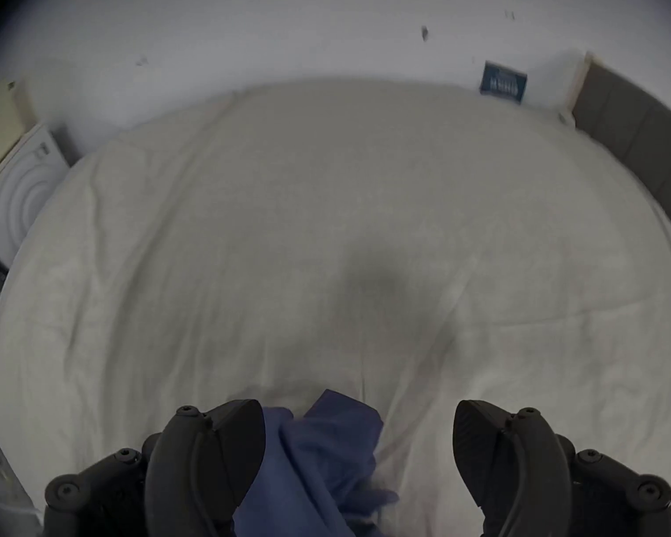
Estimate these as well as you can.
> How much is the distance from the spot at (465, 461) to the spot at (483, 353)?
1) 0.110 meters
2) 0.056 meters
1
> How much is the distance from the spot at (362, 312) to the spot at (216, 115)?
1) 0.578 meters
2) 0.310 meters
1
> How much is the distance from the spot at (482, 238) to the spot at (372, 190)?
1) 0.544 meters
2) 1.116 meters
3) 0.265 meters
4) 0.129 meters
4
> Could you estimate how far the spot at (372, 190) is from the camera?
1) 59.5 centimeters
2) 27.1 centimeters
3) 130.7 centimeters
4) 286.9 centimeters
2
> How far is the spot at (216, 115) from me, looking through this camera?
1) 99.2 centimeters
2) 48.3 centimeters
2
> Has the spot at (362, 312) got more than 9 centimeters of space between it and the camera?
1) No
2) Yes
2
